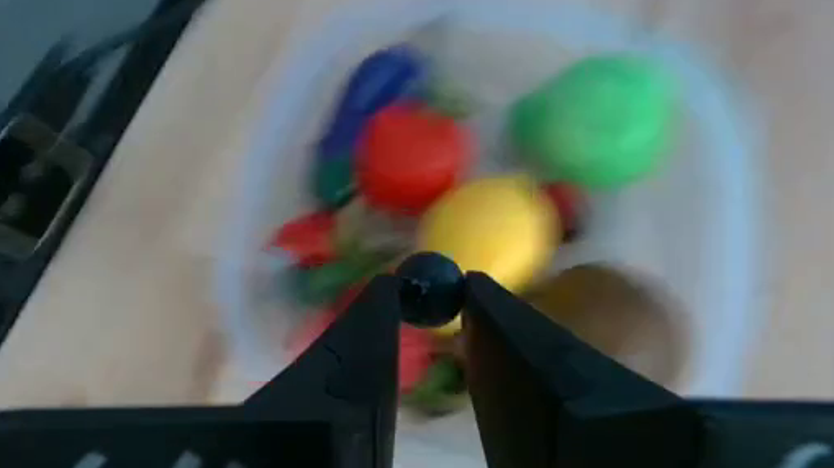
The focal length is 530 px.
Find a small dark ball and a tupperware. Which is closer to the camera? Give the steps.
Small dark ball: pixel (428, 290), depth: about 10.4 cm
Tupperware: pixel (738, 238), depth: about 21.3 cm
Comparison: 10.4 < 21.3
Answer: small dark ball
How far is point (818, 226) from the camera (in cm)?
21.3
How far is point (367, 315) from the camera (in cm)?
8.5
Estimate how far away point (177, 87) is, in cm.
25.5
